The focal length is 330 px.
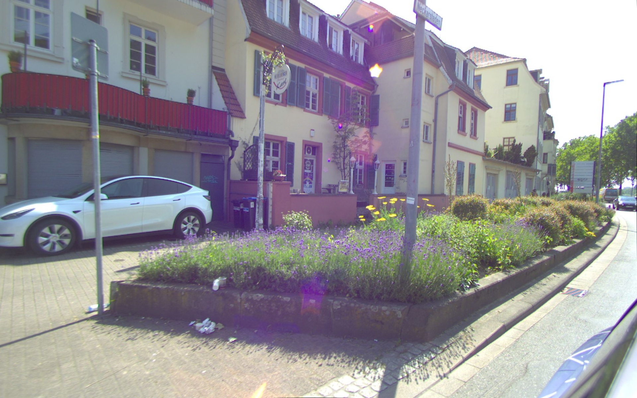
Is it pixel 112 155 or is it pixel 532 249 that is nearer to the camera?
pixel 532 249

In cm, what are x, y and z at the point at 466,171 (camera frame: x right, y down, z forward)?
(955, -144, 2067)

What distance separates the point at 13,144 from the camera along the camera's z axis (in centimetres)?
874

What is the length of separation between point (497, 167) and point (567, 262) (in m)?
19.8

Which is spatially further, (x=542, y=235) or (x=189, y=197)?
(x=189, y=197)

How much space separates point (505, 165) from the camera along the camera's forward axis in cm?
2639

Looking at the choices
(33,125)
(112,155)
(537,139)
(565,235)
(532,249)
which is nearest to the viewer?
(532,249)

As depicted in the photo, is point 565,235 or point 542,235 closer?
point 542,235

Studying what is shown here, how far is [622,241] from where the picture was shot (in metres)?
10.5

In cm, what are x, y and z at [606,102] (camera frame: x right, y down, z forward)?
(1527, -466, 1722)

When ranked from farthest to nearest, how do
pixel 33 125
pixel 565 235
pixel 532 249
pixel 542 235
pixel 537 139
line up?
pixel 537 139 > pixel 33 125 > pixel 565 235 > pixel 542 235 > pixel 532 249

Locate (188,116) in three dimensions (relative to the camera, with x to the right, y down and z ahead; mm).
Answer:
(-4142, -2500, 10851)

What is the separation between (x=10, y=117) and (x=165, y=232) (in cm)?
456

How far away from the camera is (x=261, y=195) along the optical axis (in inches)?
394

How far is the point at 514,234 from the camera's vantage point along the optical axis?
5.75 meters

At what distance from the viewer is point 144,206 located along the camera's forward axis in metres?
7.85

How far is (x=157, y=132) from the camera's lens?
9969 millimetres

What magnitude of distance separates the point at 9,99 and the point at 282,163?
28.4ft

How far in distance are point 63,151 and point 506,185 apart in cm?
2844

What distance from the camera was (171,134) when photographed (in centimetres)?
1027

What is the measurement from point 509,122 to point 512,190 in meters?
9.82

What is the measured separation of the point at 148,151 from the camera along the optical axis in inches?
402

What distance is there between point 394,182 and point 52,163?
47.8ft
